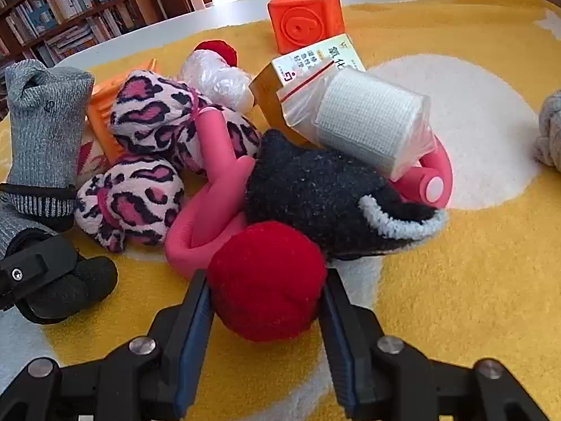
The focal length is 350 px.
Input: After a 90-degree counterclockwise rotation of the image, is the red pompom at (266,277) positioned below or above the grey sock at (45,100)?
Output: above
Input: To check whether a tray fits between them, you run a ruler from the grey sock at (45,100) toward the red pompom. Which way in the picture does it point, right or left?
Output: right
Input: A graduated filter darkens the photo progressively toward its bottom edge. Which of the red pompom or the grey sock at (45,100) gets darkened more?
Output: the red pompom
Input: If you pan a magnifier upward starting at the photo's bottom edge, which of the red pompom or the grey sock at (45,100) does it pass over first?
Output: the red pompom
